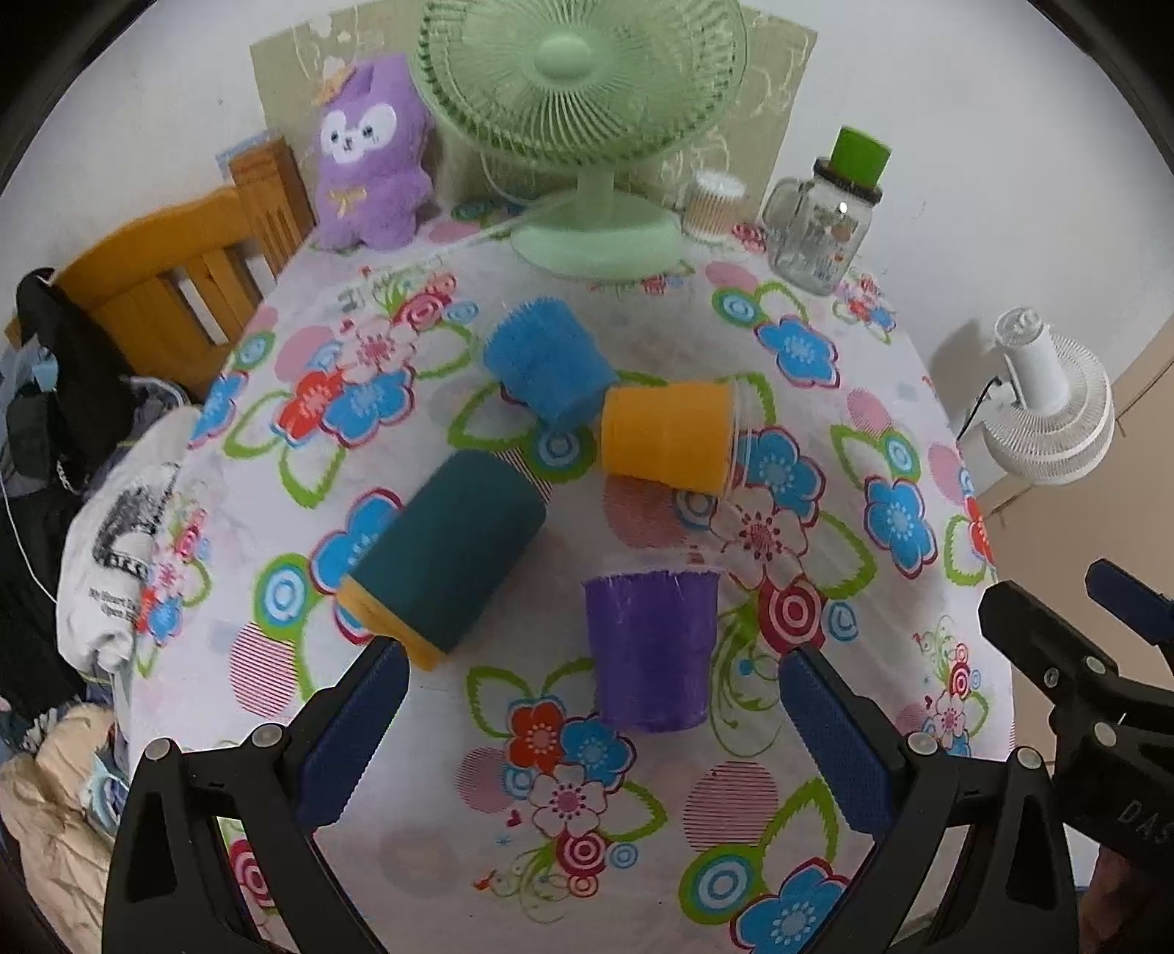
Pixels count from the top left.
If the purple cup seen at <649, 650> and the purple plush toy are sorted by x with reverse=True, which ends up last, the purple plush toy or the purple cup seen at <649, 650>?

the purple plush toy

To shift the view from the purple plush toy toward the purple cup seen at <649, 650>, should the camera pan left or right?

right

